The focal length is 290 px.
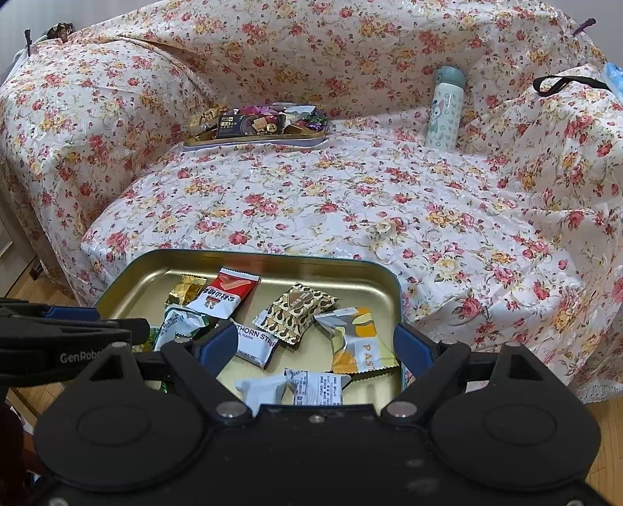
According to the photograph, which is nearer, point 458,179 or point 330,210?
point 330,210

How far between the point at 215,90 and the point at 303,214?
50.5 centimetres

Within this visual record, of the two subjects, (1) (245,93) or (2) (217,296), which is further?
(1) (245,93)

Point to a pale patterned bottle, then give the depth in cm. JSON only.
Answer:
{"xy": [444, 109], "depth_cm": 49.4}

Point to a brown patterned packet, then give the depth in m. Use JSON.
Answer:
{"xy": [298, 311], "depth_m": 0.249}

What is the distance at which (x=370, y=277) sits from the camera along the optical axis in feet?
0.941

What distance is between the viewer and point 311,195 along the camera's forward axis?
1.344 ft

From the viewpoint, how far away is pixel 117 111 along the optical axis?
16.20 inches

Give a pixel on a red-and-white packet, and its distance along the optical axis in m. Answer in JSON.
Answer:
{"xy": [228, 290], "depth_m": 0.285}

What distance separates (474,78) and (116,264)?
735 mm

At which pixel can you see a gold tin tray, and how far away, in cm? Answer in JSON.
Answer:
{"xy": [273, 260], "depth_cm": 29.8}

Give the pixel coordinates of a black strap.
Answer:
(565, 82)

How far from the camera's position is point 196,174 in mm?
477

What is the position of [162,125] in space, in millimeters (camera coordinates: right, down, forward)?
(-351, -292, 539)

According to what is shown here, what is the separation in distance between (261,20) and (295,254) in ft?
1.772

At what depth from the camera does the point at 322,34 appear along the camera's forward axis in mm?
479

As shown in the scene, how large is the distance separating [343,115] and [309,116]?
13.5cm

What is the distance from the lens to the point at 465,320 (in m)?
0.268

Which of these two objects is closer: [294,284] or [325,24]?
[294,284]

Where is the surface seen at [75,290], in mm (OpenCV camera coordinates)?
(-480, 68, 421)

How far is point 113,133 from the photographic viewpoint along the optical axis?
413mm

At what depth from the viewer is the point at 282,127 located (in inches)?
20.93
